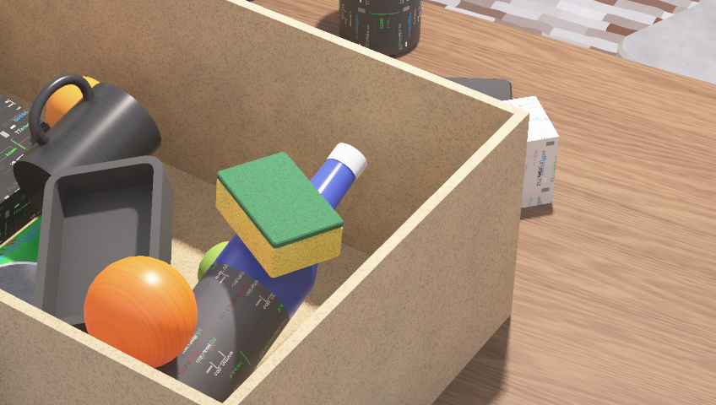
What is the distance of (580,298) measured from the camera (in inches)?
61.40

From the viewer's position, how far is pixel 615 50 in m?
3.252

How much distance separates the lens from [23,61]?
1.736m

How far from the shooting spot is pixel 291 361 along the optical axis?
120.0 cm

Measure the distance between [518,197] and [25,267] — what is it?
410mm

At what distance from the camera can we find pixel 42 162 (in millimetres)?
1484

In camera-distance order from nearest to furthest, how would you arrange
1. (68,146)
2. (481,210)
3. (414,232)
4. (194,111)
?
(414,232) < (481,210) < (68,146) < (194,111)

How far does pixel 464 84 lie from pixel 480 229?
40.7 centimetres

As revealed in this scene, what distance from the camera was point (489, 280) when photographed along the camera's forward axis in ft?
4.810

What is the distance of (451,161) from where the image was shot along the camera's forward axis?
4.823 feet

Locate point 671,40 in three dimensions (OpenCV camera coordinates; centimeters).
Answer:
(43.8, -22.6, 246.8)

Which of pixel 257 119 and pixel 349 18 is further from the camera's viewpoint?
pixel 349 18

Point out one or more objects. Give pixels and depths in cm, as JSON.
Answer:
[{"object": "sponge", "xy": [279, 214], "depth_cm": 134.3}]

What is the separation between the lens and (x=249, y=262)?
4.487 ft

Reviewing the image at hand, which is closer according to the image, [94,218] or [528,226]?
[94,218]

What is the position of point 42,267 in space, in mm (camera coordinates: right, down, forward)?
(-248, 51, 1389)

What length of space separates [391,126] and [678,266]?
1.005 feet

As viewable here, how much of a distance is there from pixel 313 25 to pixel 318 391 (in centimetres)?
70.4
